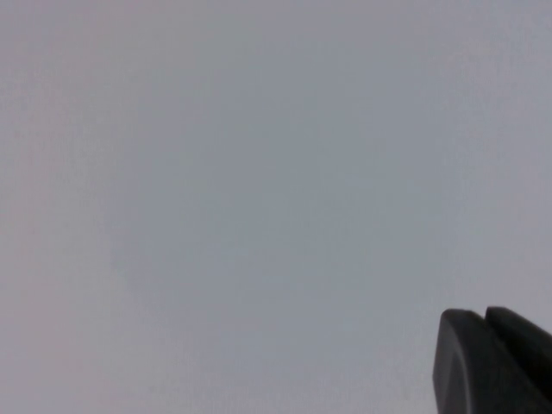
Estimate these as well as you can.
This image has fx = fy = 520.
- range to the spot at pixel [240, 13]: 0.334m
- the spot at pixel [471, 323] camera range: 0.101m
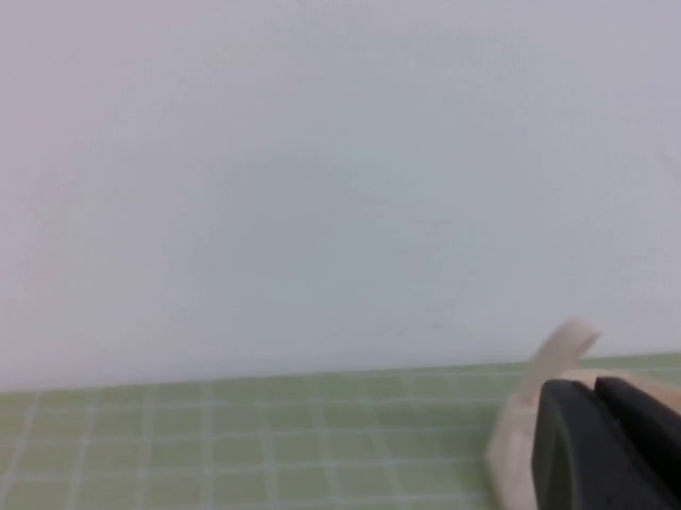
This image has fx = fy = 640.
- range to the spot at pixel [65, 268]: 0.556m
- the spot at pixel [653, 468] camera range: 0.087m
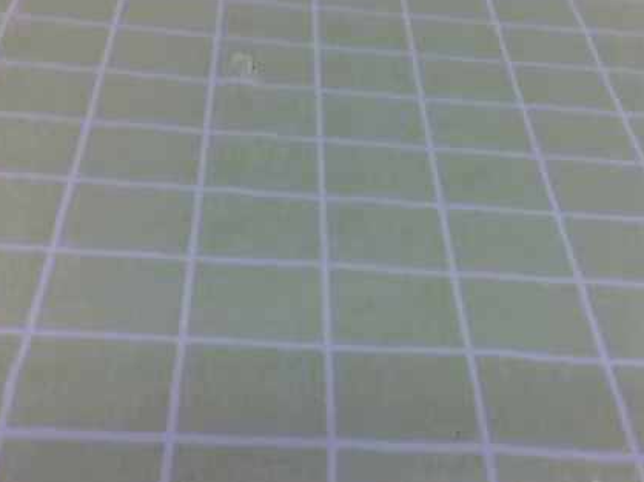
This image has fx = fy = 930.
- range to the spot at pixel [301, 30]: 0.514m
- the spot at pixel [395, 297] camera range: 0.365m
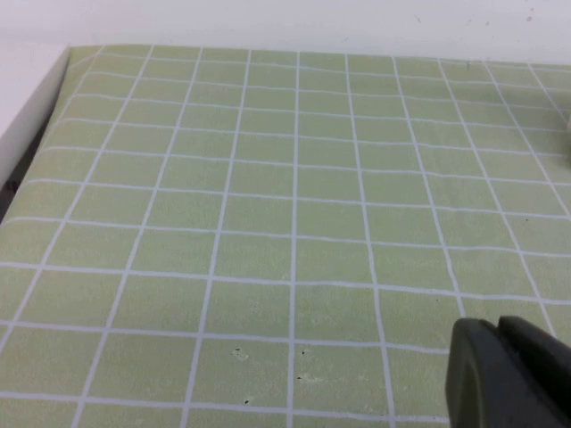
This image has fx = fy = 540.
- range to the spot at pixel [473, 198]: 0.409m
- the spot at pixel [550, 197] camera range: 0.417m
